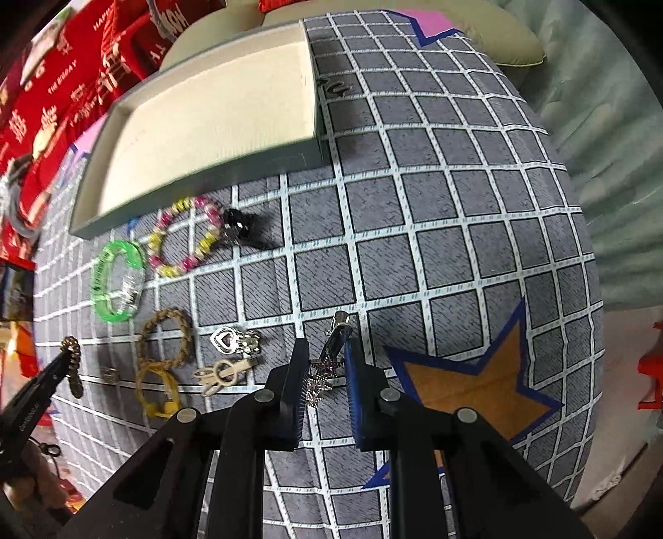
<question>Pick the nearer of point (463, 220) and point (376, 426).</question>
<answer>point (376, 426)</answer>
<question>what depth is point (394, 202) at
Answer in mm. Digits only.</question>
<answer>164</answer>
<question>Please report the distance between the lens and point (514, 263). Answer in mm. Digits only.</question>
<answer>148</answer>
